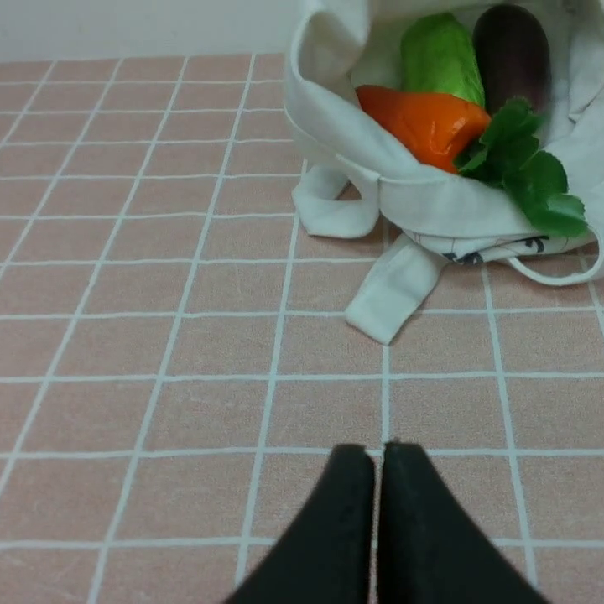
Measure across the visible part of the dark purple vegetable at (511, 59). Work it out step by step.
Actual span: about 4.2 cm
Opposite edges: (478, 66), (550, 53)
Span in pixels = sqrt((550 - 478)^2 + (66 - 53)^2) = 73 px
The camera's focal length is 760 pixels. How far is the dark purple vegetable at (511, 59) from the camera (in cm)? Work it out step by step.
Distance from the camera = focal length * actual span / span in pixels = 760 * 4.2 / 73 = 43.7 cm
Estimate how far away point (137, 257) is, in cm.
37.9
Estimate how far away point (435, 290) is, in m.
0.351
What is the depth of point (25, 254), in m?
0.385
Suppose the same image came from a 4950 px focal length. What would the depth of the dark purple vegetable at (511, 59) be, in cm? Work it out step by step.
Distance from the camera = focal length * actual span / span in pixels = 4950 * 4.2 / 73 = 284.8 cm
